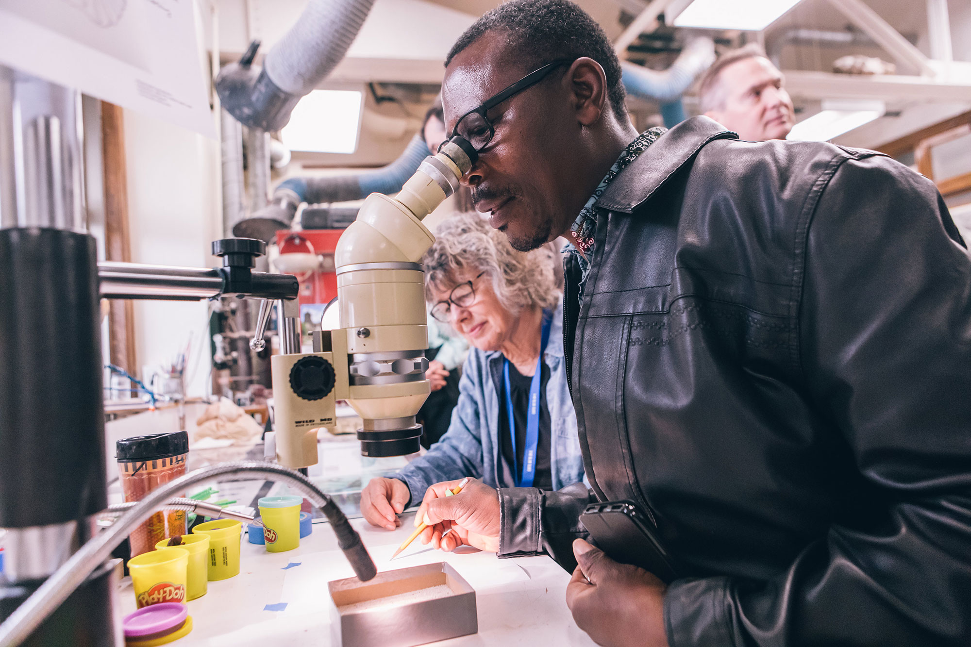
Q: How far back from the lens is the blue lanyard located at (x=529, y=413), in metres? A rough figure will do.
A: The blue lanyard located at (x=529, y=413) has a depth from the camera of 1.17 m.
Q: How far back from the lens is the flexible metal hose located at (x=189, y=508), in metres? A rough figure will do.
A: The flexible metal hose located at (x=189, y=508) has a depth from the camera of 0.68 m.
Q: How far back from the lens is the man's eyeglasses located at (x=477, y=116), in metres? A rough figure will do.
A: The man's eyeglasses located at (x=477, y=116) has a depth from the camera of 0.66 m.
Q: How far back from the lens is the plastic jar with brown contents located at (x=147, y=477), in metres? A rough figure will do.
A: The plastic jar with brown contents located at (x=147, y=477) has a depth from the camera of 0.73 m.
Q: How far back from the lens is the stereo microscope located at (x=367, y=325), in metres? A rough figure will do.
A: The stereo microscope located at (x=367, y=325) has a depth from the camera of 0.62 m.
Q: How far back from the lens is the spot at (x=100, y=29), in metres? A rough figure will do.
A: The spot at (x=100, y=29) has a depth from the camera of 0.41 m.
